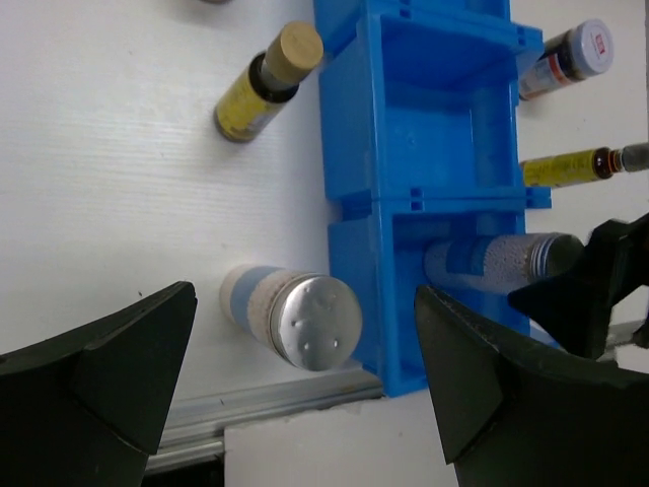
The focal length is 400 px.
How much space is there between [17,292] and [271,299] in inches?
7.98

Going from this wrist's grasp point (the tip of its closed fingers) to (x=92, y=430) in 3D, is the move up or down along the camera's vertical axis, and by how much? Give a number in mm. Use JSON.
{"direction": "down", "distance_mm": 23}

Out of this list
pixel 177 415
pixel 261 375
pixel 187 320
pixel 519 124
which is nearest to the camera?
pixel 187 320

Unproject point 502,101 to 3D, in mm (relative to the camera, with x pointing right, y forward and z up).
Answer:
(211, 448, 165)

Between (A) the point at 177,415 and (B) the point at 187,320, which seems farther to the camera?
(A) the point at 177,415

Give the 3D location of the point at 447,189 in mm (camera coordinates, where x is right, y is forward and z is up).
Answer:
(108, 329, 48)

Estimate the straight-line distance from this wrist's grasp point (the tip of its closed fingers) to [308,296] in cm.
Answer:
8.3

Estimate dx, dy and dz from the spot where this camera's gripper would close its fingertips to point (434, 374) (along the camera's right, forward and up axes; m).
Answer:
(0.042, -0.027, -0.023)

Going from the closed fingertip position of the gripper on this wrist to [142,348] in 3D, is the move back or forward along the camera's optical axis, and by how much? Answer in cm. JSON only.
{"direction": "back", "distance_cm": 4.2}

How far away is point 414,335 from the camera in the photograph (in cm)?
44.4

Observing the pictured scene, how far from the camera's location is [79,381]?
0.080 meters

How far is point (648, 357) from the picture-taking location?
0.660 meters

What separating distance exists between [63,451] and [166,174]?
293 mm

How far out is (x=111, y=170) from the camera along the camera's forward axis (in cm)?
32.1

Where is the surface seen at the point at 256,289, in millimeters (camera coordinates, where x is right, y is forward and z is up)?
(-41, 271, -29)

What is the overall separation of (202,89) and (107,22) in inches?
3.39

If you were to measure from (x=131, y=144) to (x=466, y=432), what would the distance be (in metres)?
0.326

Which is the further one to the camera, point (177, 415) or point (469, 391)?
point (177, 415)

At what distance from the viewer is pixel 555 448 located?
62 millimetres

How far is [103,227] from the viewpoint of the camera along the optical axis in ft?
1.045

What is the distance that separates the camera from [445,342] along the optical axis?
11.2cm

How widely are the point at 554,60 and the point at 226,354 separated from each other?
49.2 centimetres

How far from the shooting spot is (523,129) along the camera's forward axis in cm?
53.1

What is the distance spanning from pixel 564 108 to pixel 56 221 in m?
0.642

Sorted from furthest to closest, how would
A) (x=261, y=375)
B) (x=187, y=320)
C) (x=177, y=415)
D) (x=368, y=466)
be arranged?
(x=368, y=466) > (x=261, y=375) > (x=177, y=415) > (x=187, y=320)

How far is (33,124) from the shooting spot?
0.298 m

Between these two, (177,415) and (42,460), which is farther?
(177,415)
